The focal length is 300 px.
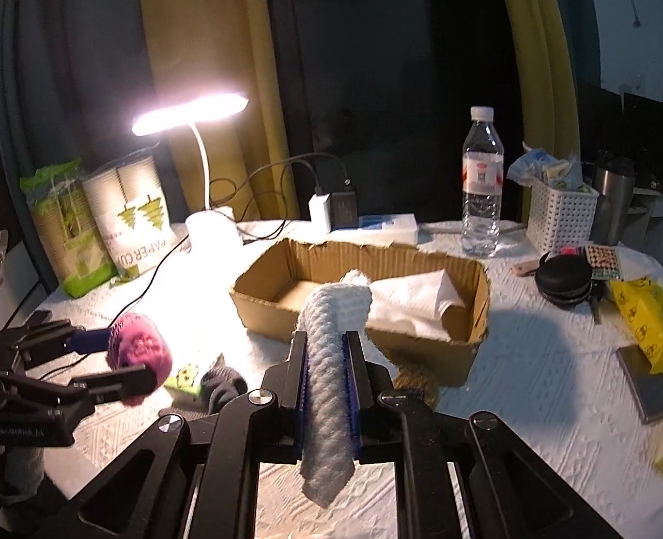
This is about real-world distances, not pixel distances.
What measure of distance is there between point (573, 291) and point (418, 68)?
0.774 meters

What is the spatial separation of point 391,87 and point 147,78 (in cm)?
66.8

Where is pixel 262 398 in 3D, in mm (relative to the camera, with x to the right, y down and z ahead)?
(-18, 35, 73)

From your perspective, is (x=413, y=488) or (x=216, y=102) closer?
(x=413, y=488)

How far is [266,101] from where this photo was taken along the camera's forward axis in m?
0.563

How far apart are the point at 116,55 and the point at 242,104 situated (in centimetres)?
47.8

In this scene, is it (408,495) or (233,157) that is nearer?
(408,495)

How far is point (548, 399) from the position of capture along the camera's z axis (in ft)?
0.674

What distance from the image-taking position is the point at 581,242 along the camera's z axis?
1.169 feet

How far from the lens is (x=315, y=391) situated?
3.50 inches

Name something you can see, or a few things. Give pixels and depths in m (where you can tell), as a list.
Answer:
- lit desk lamp [210, 230]: 0.497 m
- box [431, 349]: 0.222 m
- water bottle [482, 187]
- phone [646, 383]
- white waffle towel [334, 381]: 0.091 m

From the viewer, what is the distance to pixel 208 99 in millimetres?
305

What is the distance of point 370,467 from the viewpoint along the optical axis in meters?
0.196

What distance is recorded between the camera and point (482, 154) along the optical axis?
13.52 inches

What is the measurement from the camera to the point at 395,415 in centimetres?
7.0

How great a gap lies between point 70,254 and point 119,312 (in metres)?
0.188

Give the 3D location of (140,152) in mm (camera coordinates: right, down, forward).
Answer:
(-336, -204, 419)

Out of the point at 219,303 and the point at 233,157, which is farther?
the point at 233,157
